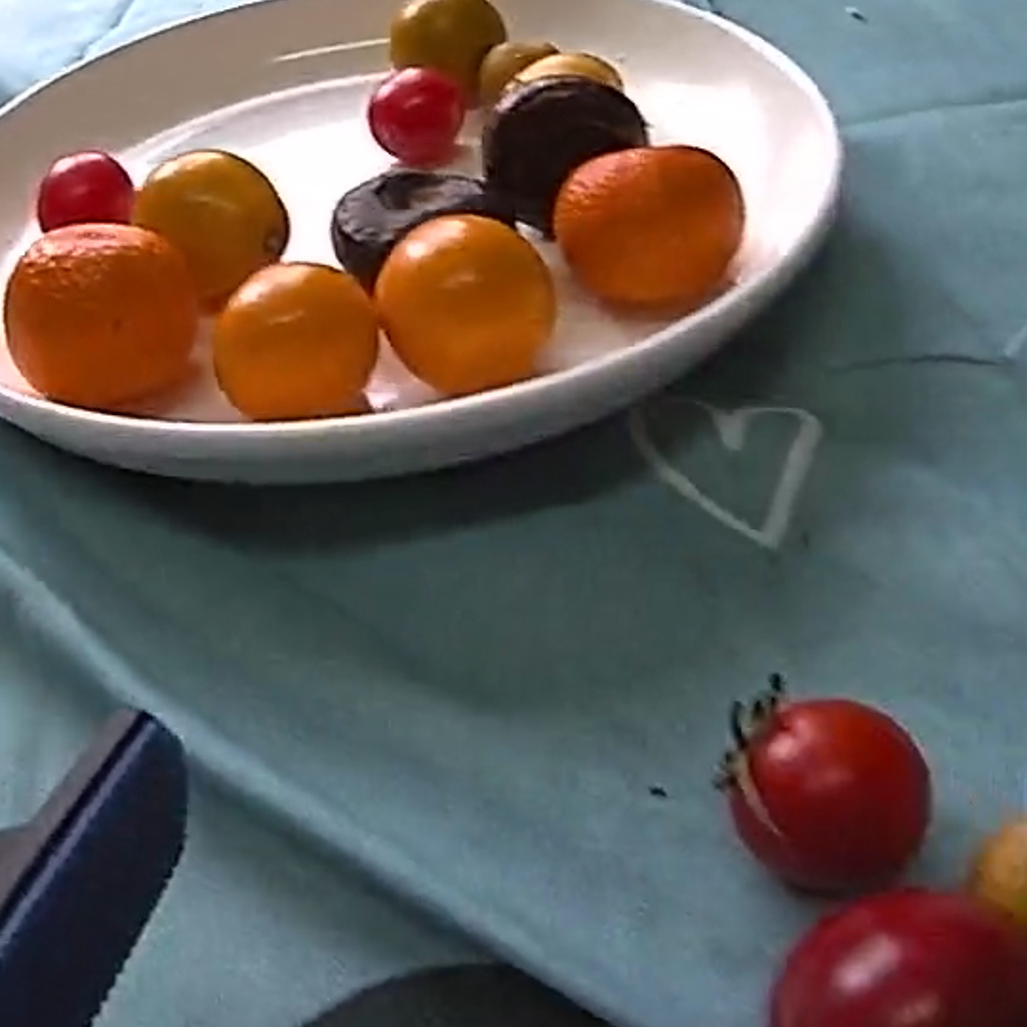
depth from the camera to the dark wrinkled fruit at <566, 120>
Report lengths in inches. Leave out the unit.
11.3
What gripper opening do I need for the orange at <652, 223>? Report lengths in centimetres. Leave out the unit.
4.4
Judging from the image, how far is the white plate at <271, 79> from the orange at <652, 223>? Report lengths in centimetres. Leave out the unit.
18.5
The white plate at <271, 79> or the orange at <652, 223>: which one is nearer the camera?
orange
